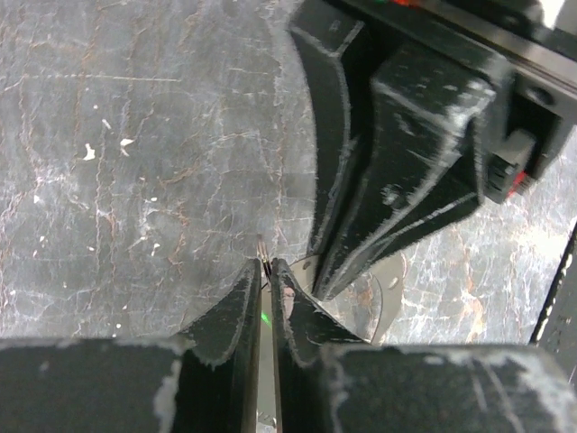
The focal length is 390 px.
Input: How far away from the viewer does the spot at pixel x=251, y=48 sit in centimetres? Answer in JSON.
Output: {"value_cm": 26.5}
Input: What is the distance between the spot at pixel x=517, y=60 and the spot at pixel x=237, y=130, measured point to point in centimetres? Answer in JSON.
Output: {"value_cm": 20.2}
Input: Can you see whether the spot at pixel x=517, y=60 or the spot at pixel x=237, y=130 is farther from the camera? Answer in JSON.
Output: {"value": "spot at pixel x=237, y=130"}
Input: what is distance of the spot at pixel x=41, y=353 to the camera
Answer in centimetres. Answer in JSON.
Output: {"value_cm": 3.2}
Input: Which has more distance from the camera: the spot at pixel x=526, y=257 or the spot at pixel x=423, y=391? Answer in JSON.
Output: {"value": "spot at pixel x=526, y=257"}
Input: Is it more than 60 cm from the camera to the spot at pixel x=18, y=211? Answer in JSON.
Output: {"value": false}
Input: Estimate the distance that separates the spot at pixel x=526, y=257 and the spot at pixel x=423, y=391. Answer in centimetres. Answer in JSON.
Output: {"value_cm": 31.8}
